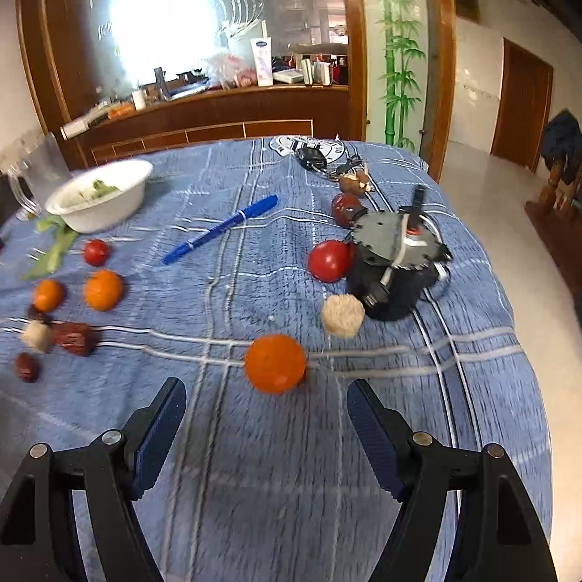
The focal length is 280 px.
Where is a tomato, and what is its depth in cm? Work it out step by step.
Position in the image: (327, 263)
Edge pixels: (329, 240), (329, 282)
Size in pixels = 282 − 240 = 42 px
True size ≈ 3.1 cm
Distance from the camera = focal length × true size / size in pixels = 280 × 3.1 / 42 = 20.7 cm
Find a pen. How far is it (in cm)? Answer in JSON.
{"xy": [268, 203], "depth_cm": 27.8}
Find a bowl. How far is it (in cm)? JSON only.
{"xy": [86, 215], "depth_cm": 25.8}
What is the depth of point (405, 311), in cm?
16.8
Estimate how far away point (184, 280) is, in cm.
22.0
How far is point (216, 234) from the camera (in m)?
0.258
